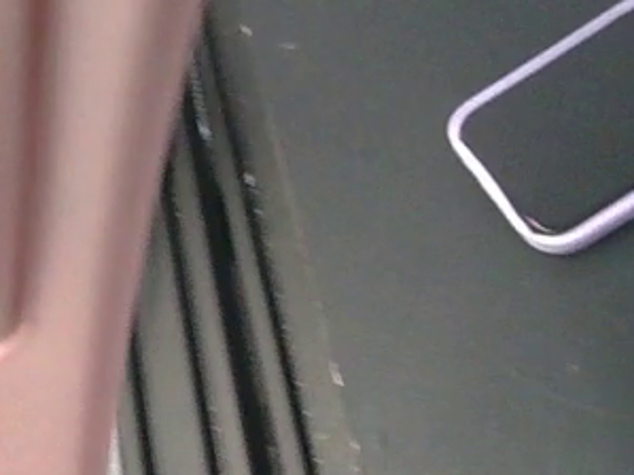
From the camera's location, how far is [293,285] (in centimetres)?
36.2

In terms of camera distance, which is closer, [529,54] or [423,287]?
[423,287]

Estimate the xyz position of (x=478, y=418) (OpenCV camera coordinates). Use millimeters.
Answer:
(58, 67, 312)

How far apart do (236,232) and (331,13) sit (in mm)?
122

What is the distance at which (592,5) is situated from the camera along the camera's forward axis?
0.379 meters

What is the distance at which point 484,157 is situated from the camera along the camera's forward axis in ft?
1.140

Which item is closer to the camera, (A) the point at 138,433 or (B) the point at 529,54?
(A) the point at 138,433

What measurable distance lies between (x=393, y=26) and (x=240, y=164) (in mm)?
96

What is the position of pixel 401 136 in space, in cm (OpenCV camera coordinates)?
(3.6, -4.3, 38.0)

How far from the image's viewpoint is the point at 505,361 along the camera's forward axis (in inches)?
12.56

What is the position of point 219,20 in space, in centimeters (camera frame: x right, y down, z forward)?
(-5.3, -11.5, 45.0)

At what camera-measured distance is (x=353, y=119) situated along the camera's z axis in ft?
1.288

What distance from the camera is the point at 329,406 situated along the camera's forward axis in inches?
13.04

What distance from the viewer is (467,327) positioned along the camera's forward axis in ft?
1.081

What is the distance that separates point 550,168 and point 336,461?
5.44 inches

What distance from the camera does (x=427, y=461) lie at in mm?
310

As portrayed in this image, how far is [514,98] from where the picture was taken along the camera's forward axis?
1.169ft

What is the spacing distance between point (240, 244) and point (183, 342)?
0.052 m

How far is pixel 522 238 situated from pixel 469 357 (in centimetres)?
5.2

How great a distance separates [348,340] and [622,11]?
0.556 ft
